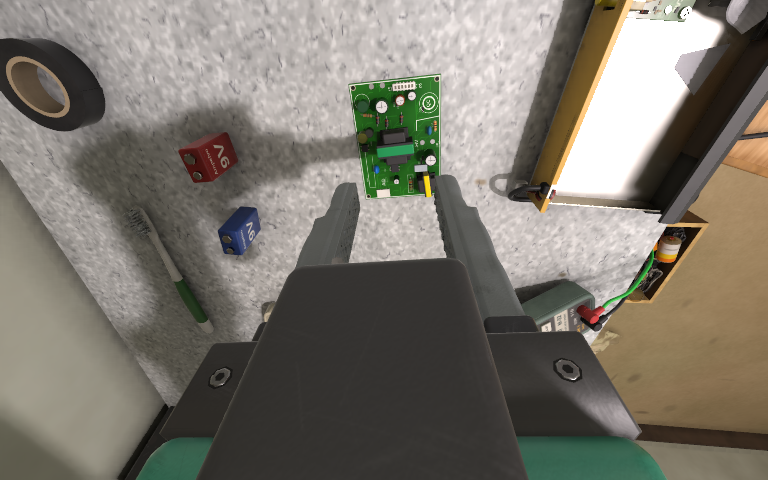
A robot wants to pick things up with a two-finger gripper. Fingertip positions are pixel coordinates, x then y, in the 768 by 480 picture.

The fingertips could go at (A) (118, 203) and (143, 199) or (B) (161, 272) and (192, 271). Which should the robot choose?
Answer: B

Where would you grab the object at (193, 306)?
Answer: [[166, 276], [192, 276]]

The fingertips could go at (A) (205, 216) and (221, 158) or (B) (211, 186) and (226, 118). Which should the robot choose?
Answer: B

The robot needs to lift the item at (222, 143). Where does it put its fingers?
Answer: [[179, 145], [249, 159]]

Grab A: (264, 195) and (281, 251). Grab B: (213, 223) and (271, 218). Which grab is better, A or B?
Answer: B

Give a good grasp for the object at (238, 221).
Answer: [[222, 220], [264, 232]]

